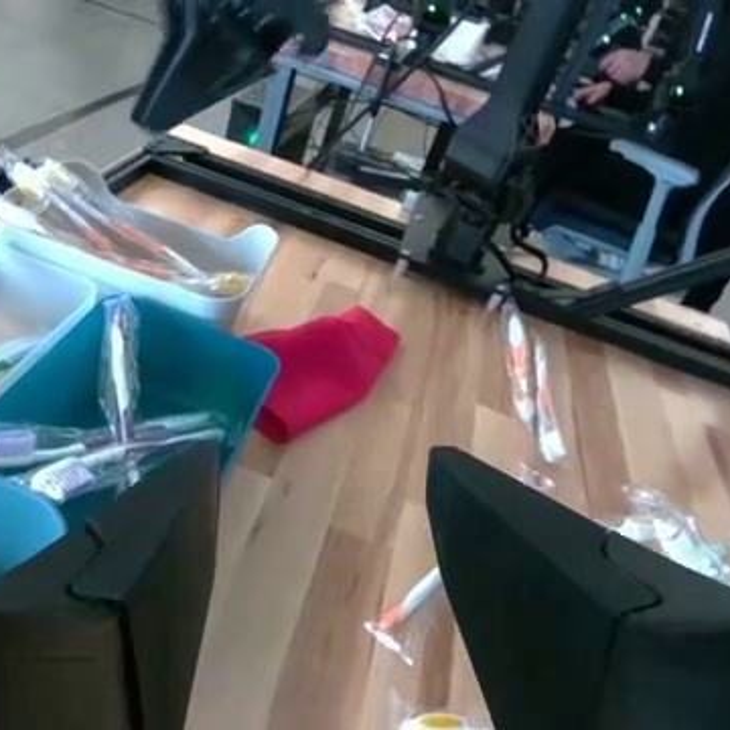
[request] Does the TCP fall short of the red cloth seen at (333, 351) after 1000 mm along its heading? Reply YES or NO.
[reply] NO
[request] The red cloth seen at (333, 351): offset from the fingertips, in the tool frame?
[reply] right by 4.0 cm; down by 10.8 cm; forward by 39.7 cm
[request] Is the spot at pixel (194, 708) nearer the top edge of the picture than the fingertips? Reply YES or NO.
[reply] NO
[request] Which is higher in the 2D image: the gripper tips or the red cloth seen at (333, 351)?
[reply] the red cloth seen at (333, 351)
